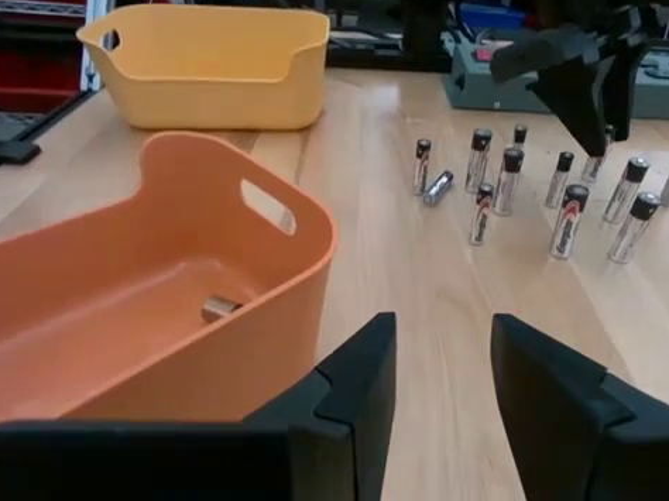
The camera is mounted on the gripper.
Distance from the claw tips to the copper-and-black battery at (487,191) is estimated at 19.4 centimetres.
Your fingertips get to the orange tray at (85,343) if you move the hand 16.7 centimetres left, 6.5 centimetres down and 9.6 centimetres forward.
Distance from the fingertips to the small battery at (577,191): 20.6 centimetres.
